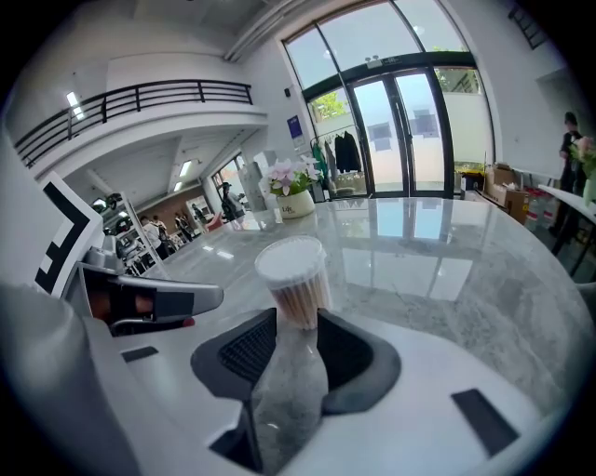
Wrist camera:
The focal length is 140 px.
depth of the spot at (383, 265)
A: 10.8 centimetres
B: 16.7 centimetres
B: 16.7 centimetres
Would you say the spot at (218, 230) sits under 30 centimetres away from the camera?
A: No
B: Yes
A: No
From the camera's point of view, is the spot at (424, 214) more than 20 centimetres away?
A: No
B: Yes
B: Yes
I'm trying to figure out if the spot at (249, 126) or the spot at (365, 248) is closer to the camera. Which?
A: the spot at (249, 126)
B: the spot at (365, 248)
B: the spot at (365, 248)
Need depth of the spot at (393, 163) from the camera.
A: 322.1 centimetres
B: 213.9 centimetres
B: 213.9 centimetres
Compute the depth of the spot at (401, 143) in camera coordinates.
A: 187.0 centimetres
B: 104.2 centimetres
A: 187.0 centimetres
